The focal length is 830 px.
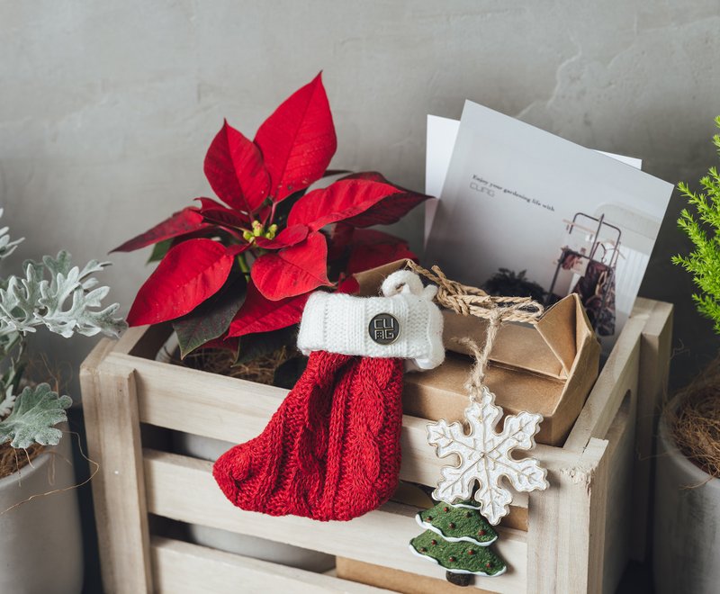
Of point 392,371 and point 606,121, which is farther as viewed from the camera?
point 606,121

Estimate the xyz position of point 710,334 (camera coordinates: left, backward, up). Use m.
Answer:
(-0.41, -0.98, -0.04)

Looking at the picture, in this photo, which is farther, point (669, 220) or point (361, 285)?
point (669, 220)

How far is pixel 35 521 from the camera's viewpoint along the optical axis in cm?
83

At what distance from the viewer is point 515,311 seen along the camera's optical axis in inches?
27.4

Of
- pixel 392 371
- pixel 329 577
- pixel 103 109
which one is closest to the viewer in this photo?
pixel 392 371

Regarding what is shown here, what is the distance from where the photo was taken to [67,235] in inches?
43.1

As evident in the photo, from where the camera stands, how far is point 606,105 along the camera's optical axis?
0.90m

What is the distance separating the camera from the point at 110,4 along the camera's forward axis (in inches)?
37.9

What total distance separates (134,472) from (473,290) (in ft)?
1.28

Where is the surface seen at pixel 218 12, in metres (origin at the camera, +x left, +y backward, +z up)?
(0.16, -0.95, 0.33)

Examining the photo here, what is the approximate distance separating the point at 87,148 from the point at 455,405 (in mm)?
609

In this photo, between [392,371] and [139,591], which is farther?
[139,591]

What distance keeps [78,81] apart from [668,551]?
0.86 meters

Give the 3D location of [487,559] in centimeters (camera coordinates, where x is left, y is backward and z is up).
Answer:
(-11, -71, -23)

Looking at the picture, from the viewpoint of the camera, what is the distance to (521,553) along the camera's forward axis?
72 cm

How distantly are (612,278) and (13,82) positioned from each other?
2.44 feet

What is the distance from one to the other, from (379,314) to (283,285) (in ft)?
0.35

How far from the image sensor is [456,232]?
90 cm

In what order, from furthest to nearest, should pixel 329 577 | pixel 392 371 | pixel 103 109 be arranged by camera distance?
pixel 103 109, pixel 329 577, pixel 392 371

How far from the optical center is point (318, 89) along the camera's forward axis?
32.3 inches

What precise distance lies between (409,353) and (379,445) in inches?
3.2

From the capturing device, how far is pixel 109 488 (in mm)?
858
